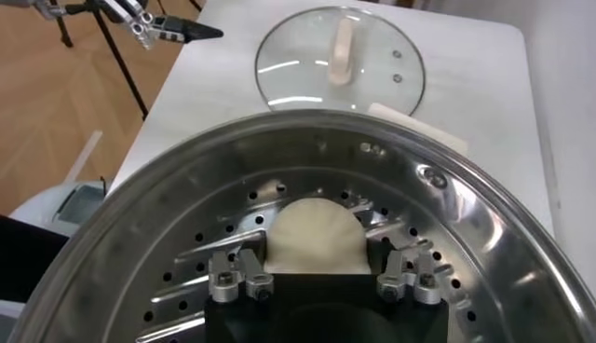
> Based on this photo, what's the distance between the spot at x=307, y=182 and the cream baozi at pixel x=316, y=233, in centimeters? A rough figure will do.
5 cm
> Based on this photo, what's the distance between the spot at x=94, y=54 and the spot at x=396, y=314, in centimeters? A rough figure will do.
186 cm
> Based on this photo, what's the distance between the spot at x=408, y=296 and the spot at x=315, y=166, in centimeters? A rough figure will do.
14 cm
